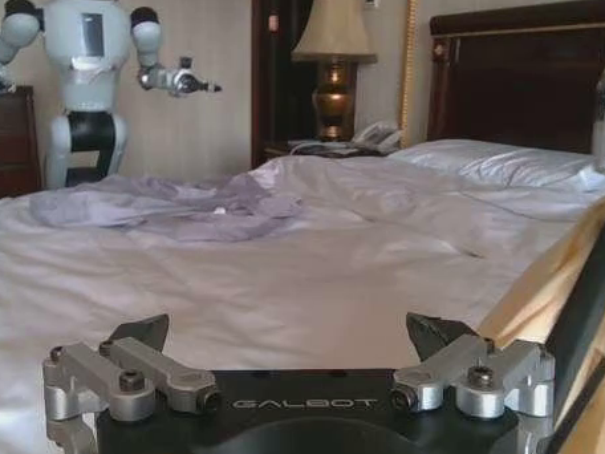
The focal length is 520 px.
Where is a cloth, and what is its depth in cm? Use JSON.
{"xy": [227, 210], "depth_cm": 116.0}
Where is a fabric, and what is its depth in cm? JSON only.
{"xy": [487, 163], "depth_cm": 174.4}
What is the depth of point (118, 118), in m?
1.97
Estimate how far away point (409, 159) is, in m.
1.97
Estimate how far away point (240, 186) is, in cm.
142.8
